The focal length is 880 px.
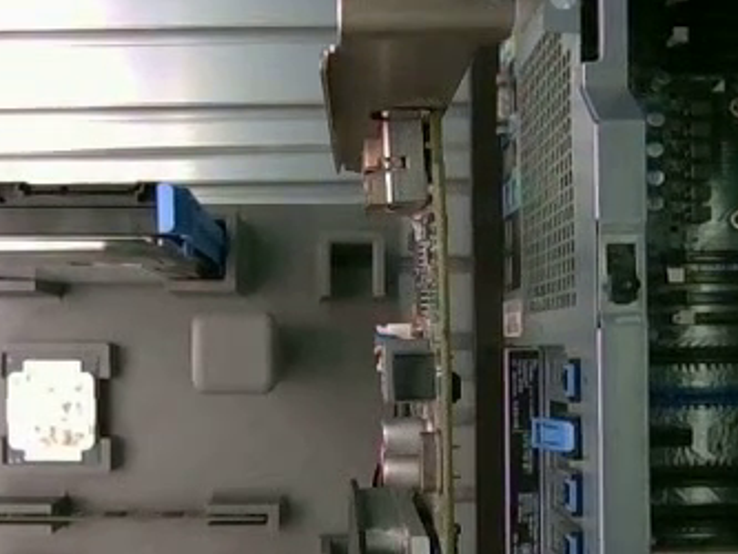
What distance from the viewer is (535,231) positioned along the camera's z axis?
37.6cm

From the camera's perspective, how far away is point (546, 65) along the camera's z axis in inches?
14.06

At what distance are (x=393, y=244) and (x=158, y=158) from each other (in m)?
0.129

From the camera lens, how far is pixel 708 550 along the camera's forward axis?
42.1cm

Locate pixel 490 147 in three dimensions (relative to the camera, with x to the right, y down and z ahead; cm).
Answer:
(6.0, -6.3, 44.4)

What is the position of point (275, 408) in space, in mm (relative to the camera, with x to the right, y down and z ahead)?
(-48, 68, 443)

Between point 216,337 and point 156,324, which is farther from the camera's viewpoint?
point 156,324

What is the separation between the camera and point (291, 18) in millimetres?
464

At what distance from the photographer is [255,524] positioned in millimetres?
415

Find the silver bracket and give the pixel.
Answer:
(400, 32)

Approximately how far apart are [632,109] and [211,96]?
23.7 cm

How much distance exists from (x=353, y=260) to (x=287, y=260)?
4.5 centimetres

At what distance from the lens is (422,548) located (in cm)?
13.5

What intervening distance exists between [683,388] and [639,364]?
0.547 ft

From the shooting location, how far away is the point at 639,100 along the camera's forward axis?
0.447 meters

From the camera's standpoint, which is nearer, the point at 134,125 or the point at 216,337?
the point at 216,337

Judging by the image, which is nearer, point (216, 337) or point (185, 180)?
point (216, 337)

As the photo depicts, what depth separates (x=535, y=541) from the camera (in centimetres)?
43.0
